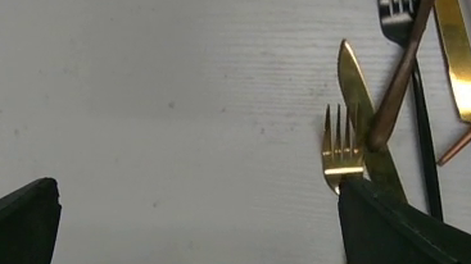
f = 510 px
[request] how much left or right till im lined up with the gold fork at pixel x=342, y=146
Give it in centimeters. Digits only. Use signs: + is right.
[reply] 8
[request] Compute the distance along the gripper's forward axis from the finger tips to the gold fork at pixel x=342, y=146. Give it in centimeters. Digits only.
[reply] 10
